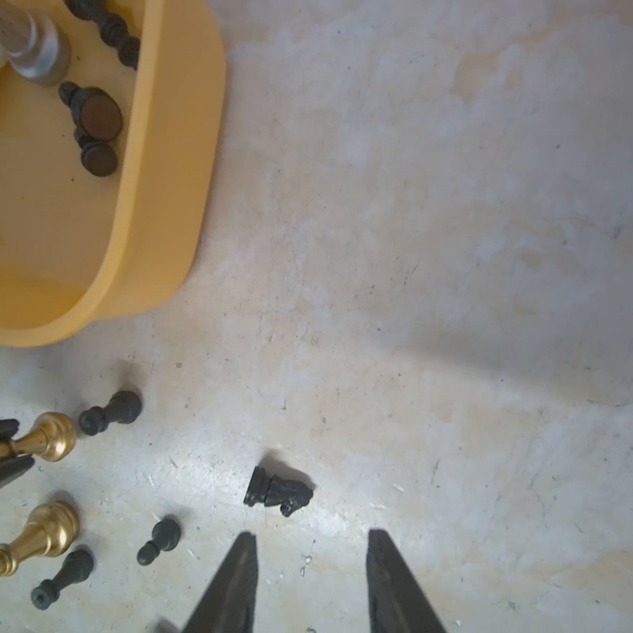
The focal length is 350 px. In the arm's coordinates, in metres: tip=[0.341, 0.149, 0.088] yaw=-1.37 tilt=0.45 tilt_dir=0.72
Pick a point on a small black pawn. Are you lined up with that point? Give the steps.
Small black pawn: at (166, 533)
Going straight down, the gripper lands at: (353, 433)
Offset right in the image ~ -0.097 m
Offset up in the image ~ -0.057 m
Image right, in the arm's axes = (cos(yaw), sin(yaw)) = (cos(-1.37), sin(-1.37)) = (0.199, -0.980)
Image up, in the arm's axes = (-sin(yaw), cos(yaw)) = (0.980, 0.199)
Move = offset right * image right + offset up * image up = -0.097 * (0.199, -0.980) + (-0.057) * (0.980, 0.199) = (-0.075, 0.084) m
Target = tip + move = (0.341, 0.149) + (-0.075, 0.084) = (0.266, 0.233) m
Distance to move = sqrt((-0.075)**2 + 0.084**2) = 0.113 m
Lined up (within 0.02 m)? 0.113 >= 0.02, so no
